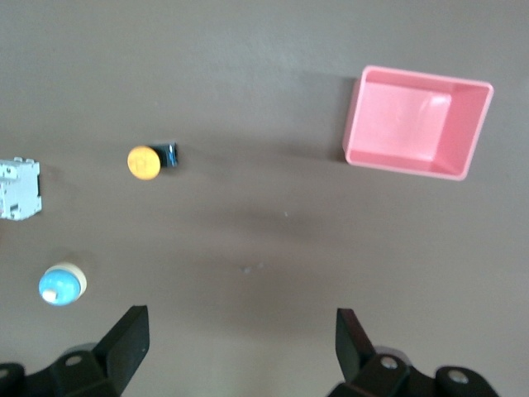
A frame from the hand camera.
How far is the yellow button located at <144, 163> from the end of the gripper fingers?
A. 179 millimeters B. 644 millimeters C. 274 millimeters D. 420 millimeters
C. 274 millimeters
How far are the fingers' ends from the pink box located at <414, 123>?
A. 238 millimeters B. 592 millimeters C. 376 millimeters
C. 376 millimeters
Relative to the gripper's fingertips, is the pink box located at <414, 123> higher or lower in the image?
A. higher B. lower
A. higher
